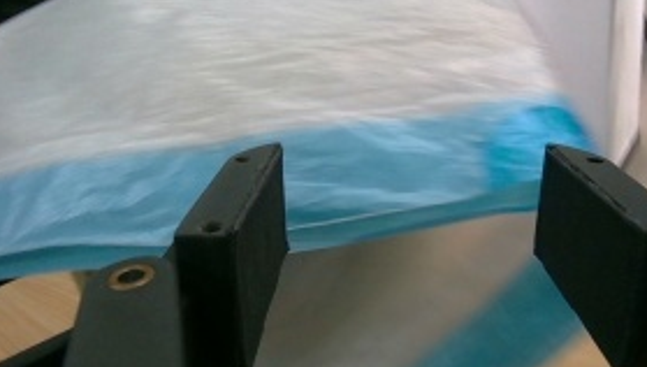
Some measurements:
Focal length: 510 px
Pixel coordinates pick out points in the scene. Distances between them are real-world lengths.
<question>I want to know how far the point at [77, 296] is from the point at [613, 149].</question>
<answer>approx. 184.5 cm</answer>
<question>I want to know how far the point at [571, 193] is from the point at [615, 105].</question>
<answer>approx. 200.2 cm</answer>
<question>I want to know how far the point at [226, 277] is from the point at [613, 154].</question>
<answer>approx. 204.1 cm</answer>
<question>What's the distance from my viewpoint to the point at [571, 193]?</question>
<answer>approx. 8.8 cm</answer>
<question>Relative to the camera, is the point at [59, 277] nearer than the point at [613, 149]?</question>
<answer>yes</answer>
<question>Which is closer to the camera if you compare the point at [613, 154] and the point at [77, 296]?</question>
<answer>the point at [77, 296]</answer>
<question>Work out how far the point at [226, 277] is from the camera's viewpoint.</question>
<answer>approx. 7.0 cm</answer>
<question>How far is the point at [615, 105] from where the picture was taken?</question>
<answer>approx. 177.1 cm</answer>
